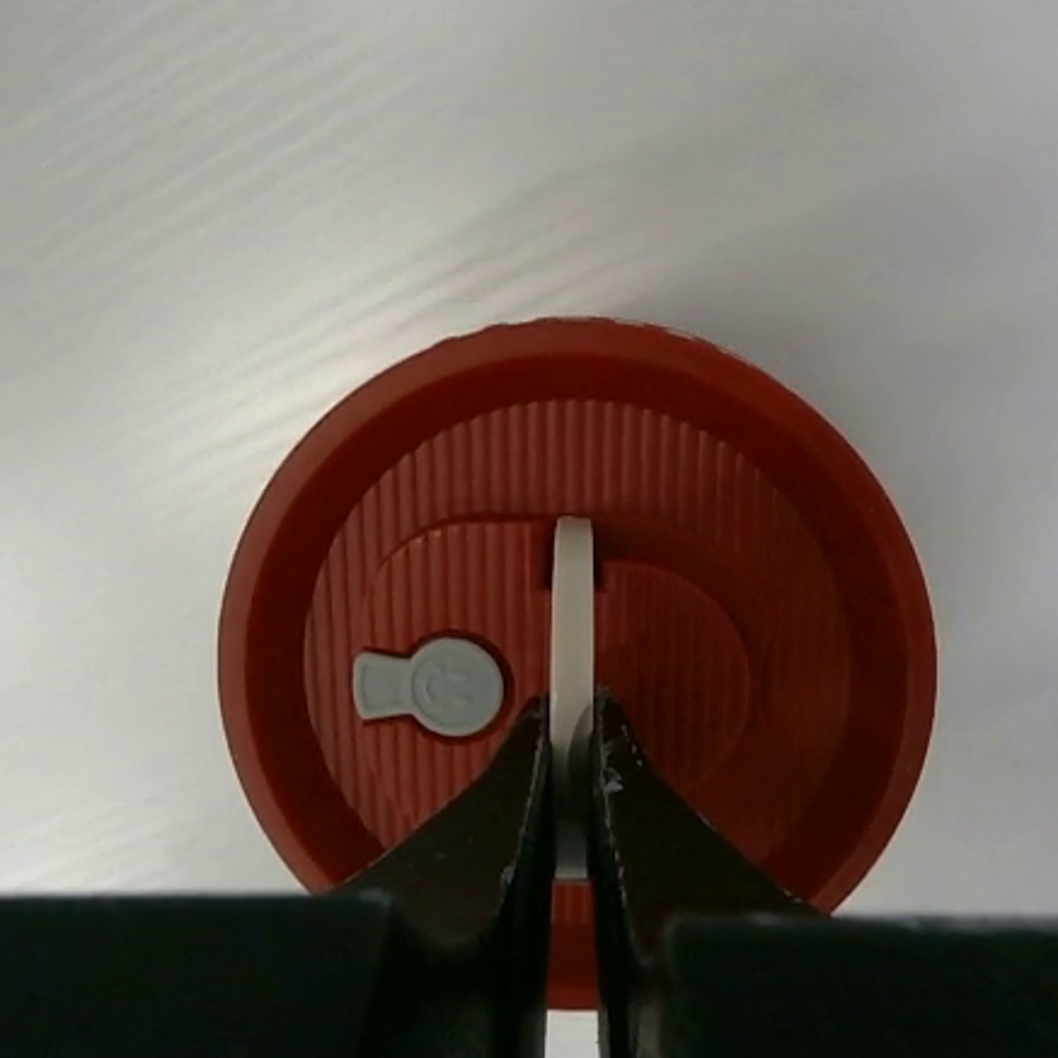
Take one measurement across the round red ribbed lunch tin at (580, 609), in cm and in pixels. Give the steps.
Physical size ≈ 10.8 cm
Edges: (225, 594), (931, 624)
Apparent size = √((931 − 225)² + (624 − 594)²) = 707 px
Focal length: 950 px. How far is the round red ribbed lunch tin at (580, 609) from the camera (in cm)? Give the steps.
Distance = focal length × physical size ÷ apparent size = 950 × 10.8 ÷ 707 = 14.5 cm
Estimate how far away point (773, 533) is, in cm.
14.8
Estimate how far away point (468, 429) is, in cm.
14.6
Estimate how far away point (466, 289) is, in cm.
19.9
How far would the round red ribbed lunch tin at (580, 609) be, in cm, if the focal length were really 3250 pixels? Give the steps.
Distance = focal length × physical size ÷ apparent size = 3250 × 10.8 ÷ 707 = 49.6 cm
